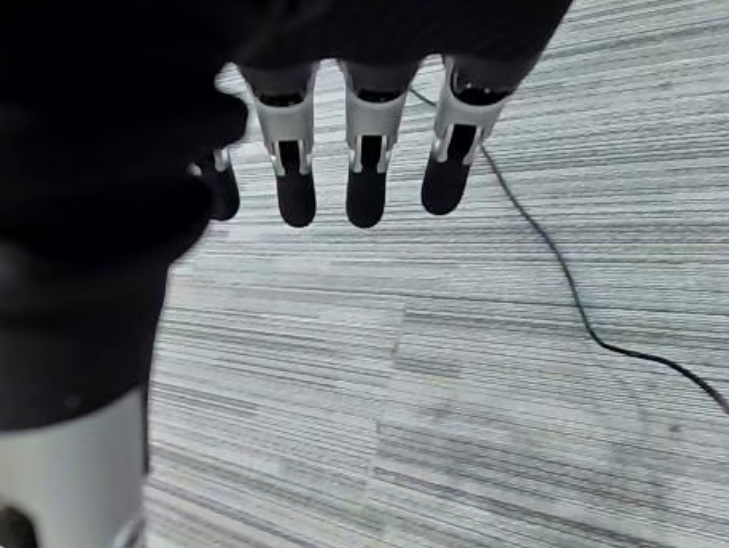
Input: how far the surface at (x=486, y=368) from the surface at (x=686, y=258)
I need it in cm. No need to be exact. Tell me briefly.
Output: Looks like 24 centimeters.
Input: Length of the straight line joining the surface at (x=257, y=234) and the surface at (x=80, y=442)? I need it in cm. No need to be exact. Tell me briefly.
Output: Around 77 centimeters.
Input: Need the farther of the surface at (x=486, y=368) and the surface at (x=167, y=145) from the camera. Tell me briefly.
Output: The surface at (x=486, y=368) is further.
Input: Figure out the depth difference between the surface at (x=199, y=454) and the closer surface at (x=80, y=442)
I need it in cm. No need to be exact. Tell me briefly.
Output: Depth difference is 62 centimeters.
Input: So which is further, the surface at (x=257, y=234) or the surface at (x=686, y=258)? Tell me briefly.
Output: Farther: the surface at (x=257, y=234)
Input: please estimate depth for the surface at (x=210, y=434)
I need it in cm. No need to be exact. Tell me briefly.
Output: Somewhere near 69 centimeters.
